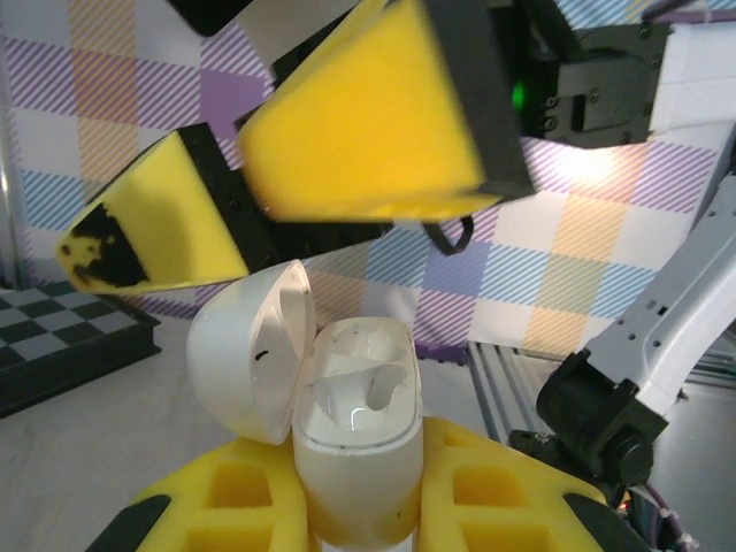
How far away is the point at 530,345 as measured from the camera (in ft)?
2.356

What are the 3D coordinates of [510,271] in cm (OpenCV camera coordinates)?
(22.3, -0.8, 67.8)

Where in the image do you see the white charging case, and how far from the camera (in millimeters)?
(358, 454), 60 millimeters

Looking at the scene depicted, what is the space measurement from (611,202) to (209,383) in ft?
2.272

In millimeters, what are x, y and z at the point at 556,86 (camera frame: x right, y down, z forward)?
(86, -84, 198)

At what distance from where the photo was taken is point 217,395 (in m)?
0.064

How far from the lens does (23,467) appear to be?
38.0cm

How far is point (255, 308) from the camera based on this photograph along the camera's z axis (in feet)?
0.218

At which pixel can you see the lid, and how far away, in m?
[247, 346], 0.062 m

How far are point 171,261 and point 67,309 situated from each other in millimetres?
499

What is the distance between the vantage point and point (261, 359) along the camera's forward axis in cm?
6.7

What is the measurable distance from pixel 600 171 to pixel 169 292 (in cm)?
66.8

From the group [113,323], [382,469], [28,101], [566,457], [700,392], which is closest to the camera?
[382,469]

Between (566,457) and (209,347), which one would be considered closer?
(209,347)

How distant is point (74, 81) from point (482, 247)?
62.1 centimetres

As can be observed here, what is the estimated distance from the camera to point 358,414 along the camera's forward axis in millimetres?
66

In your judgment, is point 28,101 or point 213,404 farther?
point 28,101

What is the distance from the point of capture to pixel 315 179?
0.240ft

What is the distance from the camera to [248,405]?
6.3 centimetres
